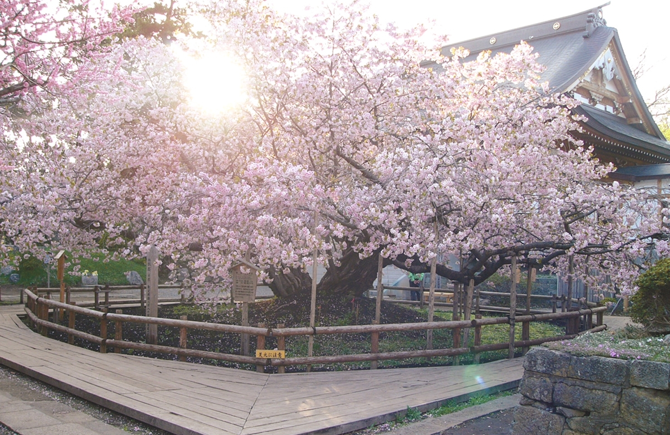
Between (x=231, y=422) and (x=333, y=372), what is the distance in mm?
2886

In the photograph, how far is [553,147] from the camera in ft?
35.4

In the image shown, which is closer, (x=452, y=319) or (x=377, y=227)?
(x=377, y=227)

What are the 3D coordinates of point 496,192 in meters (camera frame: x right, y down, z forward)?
(2.82, -0.44, 9.03)

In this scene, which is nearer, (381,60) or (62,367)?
(62,367)

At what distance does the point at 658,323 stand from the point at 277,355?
5.32m

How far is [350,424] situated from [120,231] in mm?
8352

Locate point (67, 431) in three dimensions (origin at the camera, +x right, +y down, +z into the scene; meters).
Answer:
(-2.87, 2.29, 5.56)

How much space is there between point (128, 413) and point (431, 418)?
3618 mm

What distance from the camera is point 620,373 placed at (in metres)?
4.87

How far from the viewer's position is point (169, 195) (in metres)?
10.8

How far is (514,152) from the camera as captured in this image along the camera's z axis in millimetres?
9695

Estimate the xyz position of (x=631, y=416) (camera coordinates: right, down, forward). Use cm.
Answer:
(272, 182, 477)

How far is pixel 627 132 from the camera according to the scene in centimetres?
1911

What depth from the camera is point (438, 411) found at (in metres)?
6.63

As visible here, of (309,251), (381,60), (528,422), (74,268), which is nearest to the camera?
(528,422)

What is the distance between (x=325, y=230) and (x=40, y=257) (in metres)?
8.58

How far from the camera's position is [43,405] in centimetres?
657

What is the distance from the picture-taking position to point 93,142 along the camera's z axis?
11.4 metres

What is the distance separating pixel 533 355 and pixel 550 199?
13.8 feet

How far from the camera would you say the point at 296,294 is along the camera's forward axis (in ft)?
43.7

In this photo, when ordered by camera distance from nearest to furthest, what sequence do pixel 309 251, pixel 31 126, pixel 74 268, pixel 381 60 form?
pixel 31 126, pixel 309 251, pixel 381 60, pixel 74 268
